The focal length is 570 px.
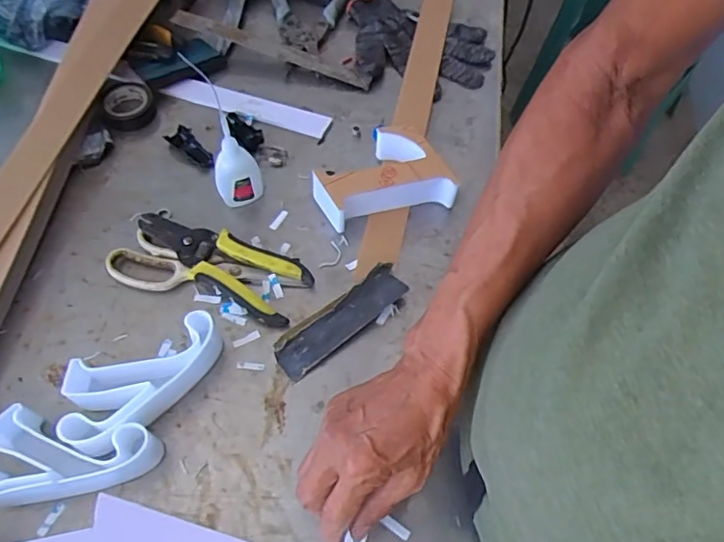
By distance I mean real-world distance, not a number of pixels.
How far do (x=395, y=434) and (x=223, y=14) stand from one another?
601 mm

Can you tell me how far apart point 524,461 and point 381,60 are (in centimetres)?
54.0

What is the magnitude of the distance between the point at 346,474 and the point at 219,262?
0.869ft

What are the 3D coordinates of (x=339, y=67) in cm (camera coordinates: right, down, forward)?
(-2.7, -24.6, 68.8)

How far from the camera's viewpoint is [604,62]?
1.145ft

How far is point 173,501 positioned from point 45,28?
0.588m

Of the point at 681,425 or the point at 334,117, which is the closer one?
the point at 681,425

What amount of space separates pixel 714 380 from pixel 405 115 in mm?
471

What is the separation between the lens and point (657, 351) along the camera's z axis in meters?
0.242

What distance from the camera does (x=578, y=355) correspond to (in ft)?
0.885

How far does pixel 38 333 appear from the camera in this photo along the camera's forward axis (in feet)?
1.678

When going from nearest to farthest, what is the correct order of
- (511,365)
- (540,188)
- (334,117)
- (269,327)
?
(511,365)
(540,188)
(269,327)
(334,117)

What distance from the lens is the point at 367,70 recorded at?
66.7cm

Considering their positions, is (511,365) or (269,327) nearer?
(511,365)

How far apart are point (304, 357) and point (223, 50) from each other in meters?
0.416

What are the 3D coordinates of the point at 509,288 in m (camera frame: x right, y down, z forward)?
(0.101, 0.012, 0.389)

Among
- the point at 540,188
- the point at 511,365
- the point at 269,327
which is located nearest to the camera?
the point at 511,365

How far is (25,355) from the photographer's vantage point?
497 mm

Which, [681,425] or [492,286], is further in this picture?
[492,286]

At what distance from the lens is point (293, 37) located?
0.711 m

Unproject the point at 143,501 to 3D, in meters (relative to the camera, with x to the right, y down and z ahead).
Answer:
(-0.170, 0.179, 0.442)

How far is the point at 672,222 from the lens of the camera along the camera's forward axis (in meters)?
0.267

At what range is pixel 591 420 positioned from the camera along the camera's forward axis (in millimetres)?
257
